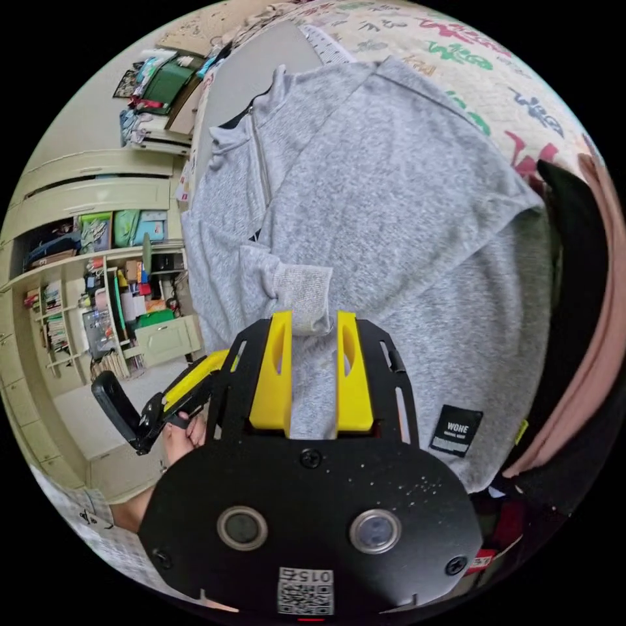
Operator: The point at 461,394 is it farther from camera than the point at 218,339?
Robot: No
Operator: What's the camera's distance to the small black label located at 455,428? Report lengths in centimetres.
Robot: 15.0 cm
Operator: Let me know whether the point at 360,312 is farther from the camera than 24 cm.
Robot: No
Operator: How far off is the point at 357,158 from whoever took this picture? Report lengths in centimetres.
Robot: 13.8 cm
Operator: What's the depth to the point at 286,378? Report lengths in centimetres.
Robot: 7.5 cm
